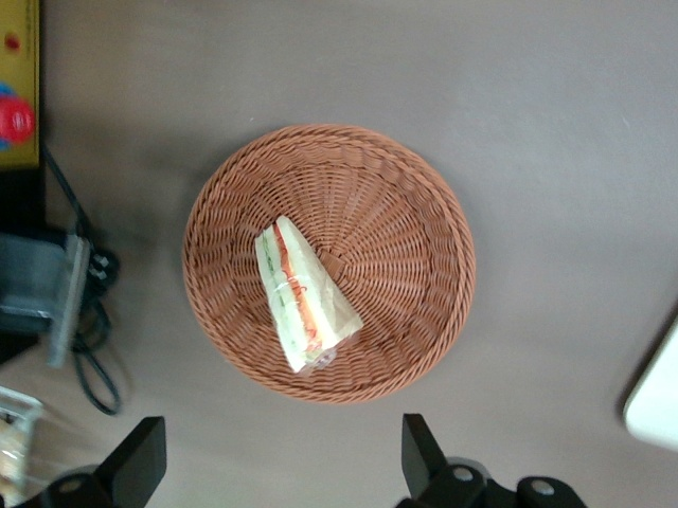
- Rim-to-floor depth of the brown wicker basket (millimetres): 43
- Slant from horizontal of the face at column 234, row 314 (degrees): 57
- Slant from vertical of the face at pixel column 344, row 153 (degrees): 31
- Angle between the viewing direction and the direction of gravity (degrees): 17
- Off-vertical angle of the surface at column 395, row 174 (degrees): 28
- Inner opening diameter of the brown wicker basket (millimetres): 273
